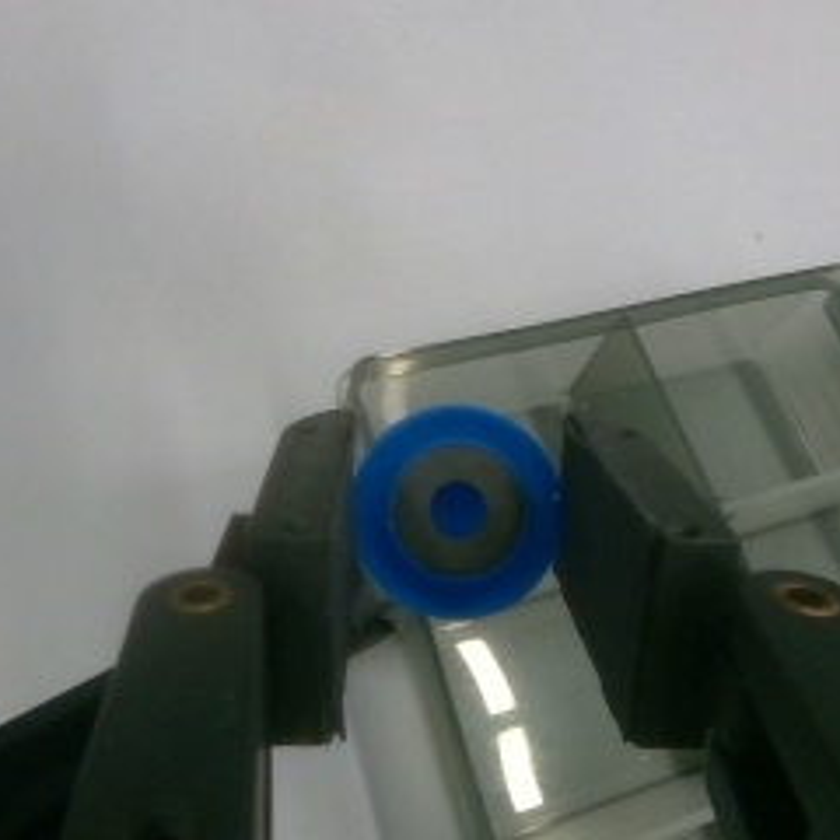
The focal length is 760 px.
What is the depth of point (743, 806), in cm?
6.3
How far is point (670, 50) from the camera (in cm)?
27.6
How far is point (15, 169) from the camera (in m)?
0.214
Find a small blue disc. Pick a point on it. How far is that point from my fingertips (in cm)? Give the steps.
Where the fingertips would meet: at (447, 464), depth ≈ 11.2 cm
Small blue disc: at (435, 593), depth ≈ 8.6 cm
Forward = object depth - fingertip depth = 8.6 - 11.2 = -2.6 cm
Right of the fingertips ≈ -0.3 cm
Down from the fingertips ≈ 1.3 cm
Straight-line distance = √(forward² + right² + down²) = √((-2.6)² + (-0.3)² + 1.3²) = 2.9 cm
